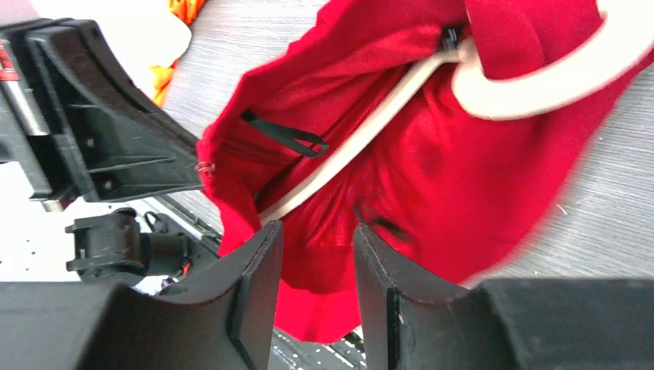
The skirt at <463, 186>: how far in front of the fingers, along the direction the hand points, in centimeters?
9.2
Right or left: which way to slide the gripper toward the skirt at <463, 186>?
right
